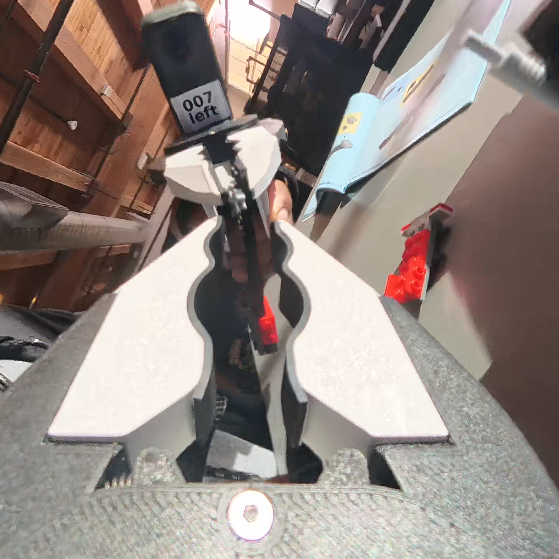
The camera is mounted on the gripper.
the open instruction booklet at (410, 124) minus pixel (445, 162) depth (centimetres): 8
deeper object, pixel (88, 542) vs pixel (367, 209): pixel (367, 209)
camera-to-pixel (187, 41) distance (centimetres): 24
front-most of pixel (26, 6), pixel (297, 285): pixel (297, 285)
